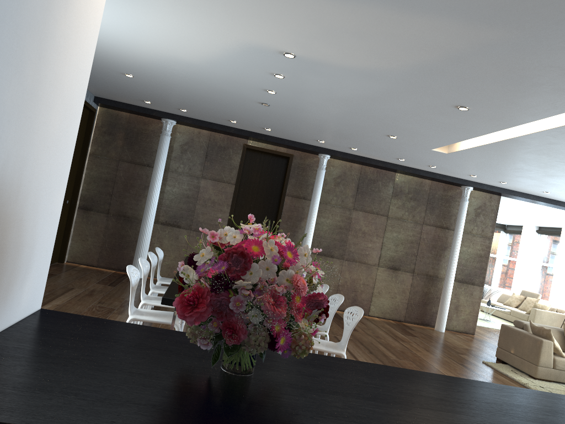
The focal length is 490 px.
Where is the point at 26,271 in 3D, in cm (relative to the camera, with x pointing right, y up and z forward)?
(-91, -21, 174)

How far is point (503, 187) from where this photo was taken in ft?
31.4

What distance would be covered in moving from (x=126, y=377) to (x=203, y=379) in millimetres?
240

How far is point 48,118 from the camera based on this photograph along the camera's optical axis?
166 cm

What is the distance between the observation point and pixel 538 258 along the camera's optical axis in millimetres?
15711

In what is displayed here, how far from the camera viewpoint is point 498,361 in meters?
7.74

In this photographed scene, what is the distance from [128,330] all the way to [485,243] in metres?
9.38

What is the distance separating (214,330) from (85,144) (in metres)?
8.03

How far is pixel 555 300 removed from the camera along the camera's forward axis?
14086mm

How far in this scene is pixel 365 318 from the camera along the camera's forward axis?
9.31 m

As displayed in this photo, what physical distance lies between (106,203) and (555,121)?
726cm

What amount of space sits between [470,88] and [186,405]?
4.01m

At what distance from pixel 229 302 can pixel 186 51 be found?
4.08 meters

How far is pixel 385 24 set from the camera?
347cm

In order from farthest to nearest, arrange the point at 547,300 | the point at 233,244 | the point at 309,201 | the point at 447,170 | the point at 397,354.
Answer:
the point at 547,300, the point at 309,201, the point at 447,170, the point at 397,354, the point at 233,244

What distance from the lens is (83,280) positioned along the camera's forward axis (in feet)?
24.7

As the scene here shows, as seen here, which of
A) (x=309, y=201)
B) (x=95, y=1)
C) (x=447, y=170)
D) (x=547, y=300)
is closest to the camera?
(x=95, y=1)

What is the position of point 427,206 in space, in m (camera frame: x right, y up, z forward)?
(2.91, 0.12, 9.83)

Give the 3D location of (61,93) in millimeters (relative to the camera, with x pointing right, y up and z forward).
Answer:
(-781, 420, 1729)

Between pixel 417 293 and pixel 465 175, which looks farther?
pixel 417 293

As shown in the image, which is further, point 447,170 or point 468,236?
point 468,236

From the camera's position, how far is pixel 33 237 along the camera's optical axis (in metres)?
1.74

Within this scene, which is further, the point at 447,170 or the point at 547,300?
the point at 547,300
